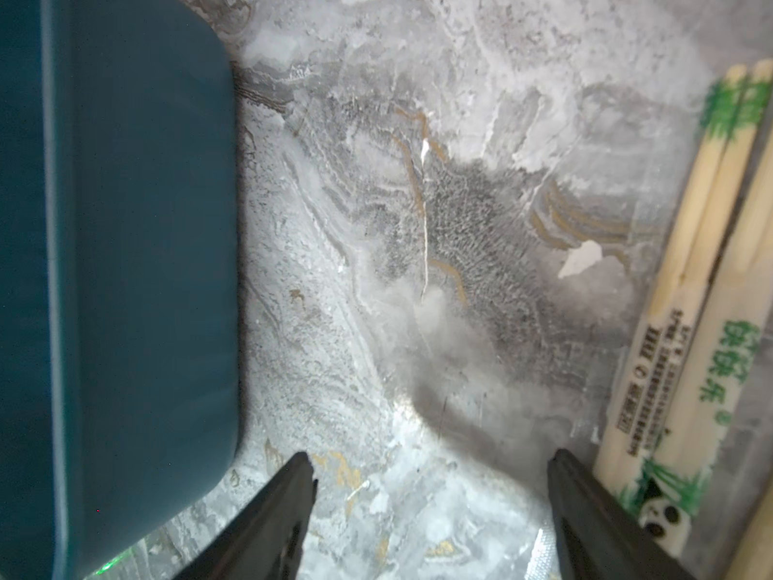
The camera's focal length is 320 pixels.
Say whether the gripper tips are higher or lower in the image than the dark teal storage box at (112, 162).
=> lower
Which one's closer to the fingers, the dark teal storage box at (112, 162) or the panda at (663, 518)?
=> the panda
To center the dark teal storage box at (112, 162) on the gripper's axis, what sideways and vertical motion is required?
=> 102 mm to the left and 75 mm up
